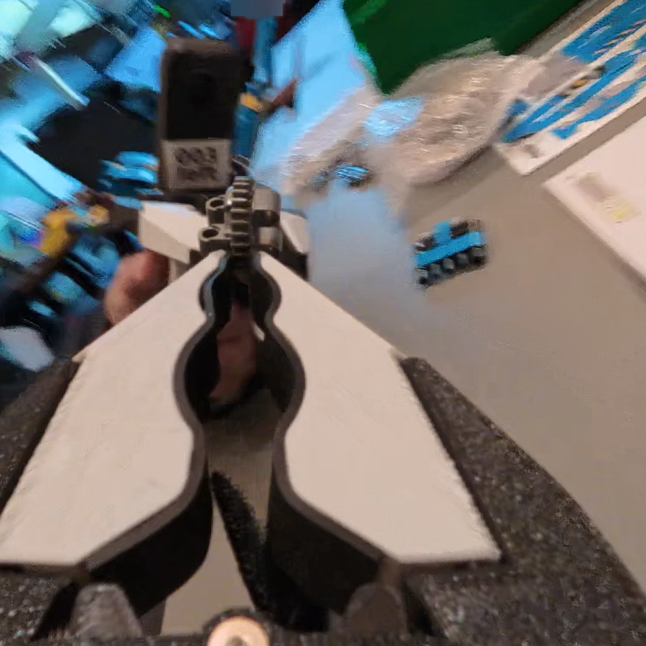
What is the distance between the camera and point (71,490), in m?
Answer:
0.068 m
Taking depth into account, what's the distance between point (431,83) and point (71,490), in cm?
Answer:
37.6 cm
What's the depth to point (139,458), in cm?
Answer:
7.3 cm
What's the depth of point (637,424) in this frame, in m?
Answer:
0.187 m
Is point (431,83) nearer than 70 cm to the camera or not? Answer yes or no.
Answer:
Yes
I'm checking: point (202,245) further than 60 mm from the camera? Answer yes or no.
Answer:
Yes
